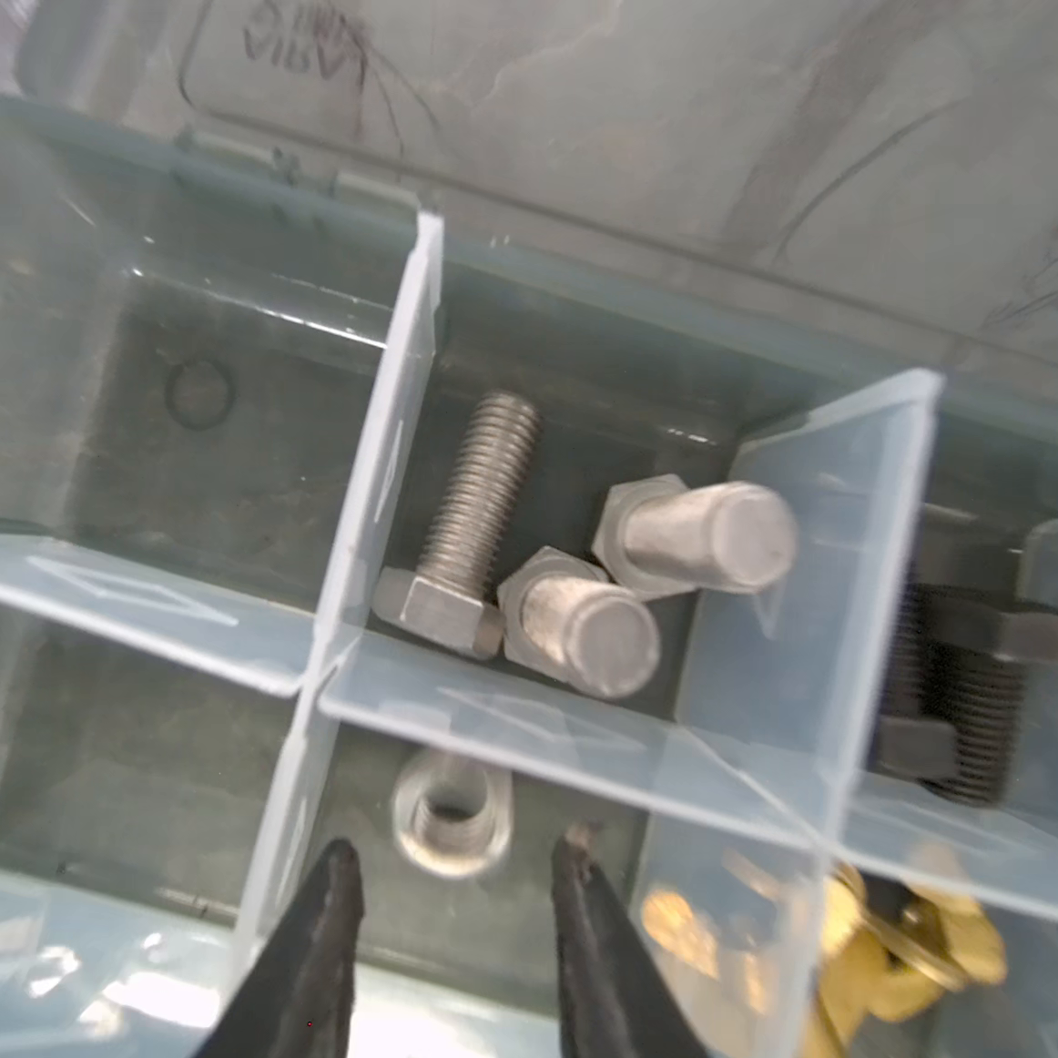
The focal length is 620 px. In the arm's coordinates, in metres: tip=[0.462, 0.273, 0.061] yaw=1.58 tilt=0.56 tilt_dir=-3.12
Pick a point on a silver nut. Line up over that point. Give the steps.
Silver nut: pixel (449, 820)
Spot straight below the gripper: (445, 791)
Error right in the image ≈ 0.000 m
Error up in the image ≈ -0.006 m
Image right, in the arm's axes = (cos(yaw), sin(yaw)) = (cos(1.58), sin(1.58)) = (-0.009, 1.000)
Image up, in the arm's axes = (-sin(yaw), cos(yaw)) = (-1.000, -0.009)
Move = error right * image right + error up * image up = 0.000 * (-0.009, 1.000) + (-0.006) * (-1.000, -0.009) = (0.006, 0.000) m
New position = tip + move = (0.462, 0.273) + (0.006, 0.000) = (0.468, 0.273) m
Length of the move = sqrt(0.006^2 + 0.000^2) = 0.006 m
Lined up to begin with (within 0.02 m)? 0.006 < 0.02, so yes
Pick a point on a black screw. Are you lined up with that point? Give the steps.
Black screw: pixel (956, 681)
Spot straight below the gripper: (445, 791)
Error right in the image ≈ 0.102 m
Error up in the image ≈ 0.023 m
Image right, in the arm's axes = (cos(yaw), sin(yaw)) = (cos(1.58), sin(1.58)) = (-0.009, 1.000)
Image up, in the arm's axes = (-sin(yaw), cos(yaw)) = (-1.000, -0.009)
Move = error right * image right + error up * image up = 0.102 * (-0.009, 1.000) + 0.023 * (-1.000, -0.009) = (-0.024, 0.102) m
New position = tip + move = (0.462, 0.273) + (-0.024, 0.102) = (0.438, 0.375) m
Length of the move = sqrt((-0.024)^2 + 0.102^2) = 0.105 m
Lined up (within 0.02 m)? 0.105 >= 0.02, so no
